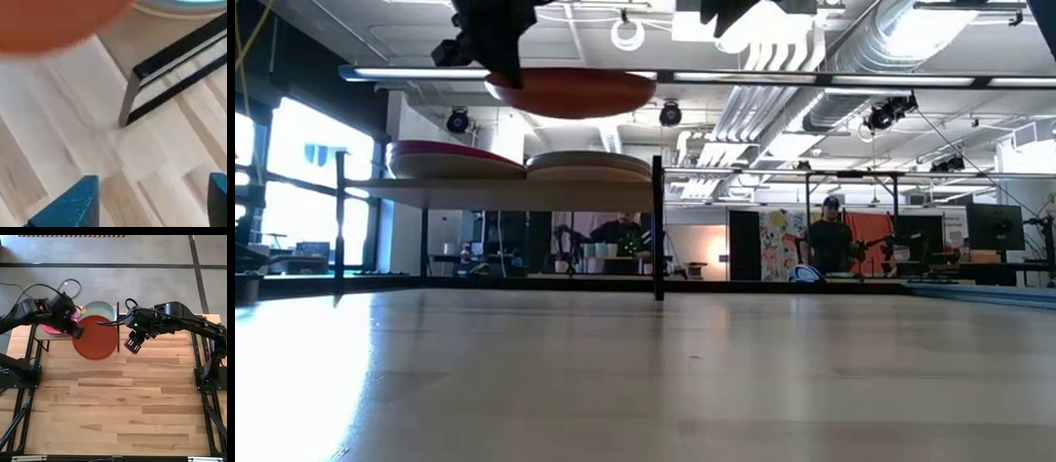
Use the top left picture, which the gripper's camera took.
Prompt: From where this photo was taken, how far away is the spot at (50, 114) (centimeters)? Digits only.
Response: 43.2

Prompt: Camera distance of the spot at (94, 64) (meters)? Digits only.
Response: 0.448

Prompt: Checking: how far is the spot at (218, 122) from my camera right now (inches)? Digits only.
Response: 17.5

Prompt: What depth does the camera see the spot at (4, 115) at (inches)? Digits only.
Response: 16.8

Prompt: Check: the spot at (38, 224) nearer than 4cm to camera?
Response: no

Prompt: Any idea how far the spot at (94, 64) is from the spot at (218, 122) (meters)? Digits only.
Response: 0.161

